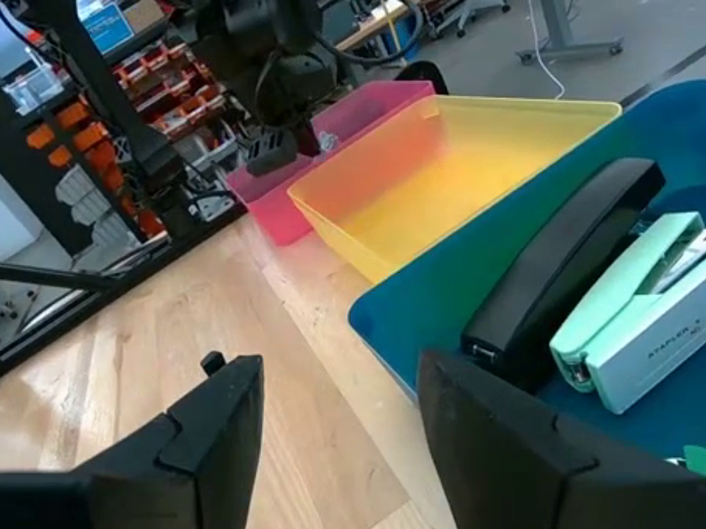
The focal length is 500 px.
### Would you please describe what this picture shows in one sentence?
Open black gripper fingers hover over a light wooden tabletop beside pink, yellow and blue bins, with a black stapler and a mint-green stapler in the blue one and a cluttered workspace behind.

### Is the staplers seen at (630, 287) on the gripper's right or left side?
right

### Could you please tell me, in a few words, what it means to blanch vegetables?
Boil briefly, then chill quickly

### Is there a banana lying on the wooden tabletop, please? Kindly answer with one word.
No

### how much further forward from the fingertips to the staplers seen at (630, 287)
134mm

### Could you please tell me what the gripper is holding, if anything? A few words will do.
Nothing; it's empty

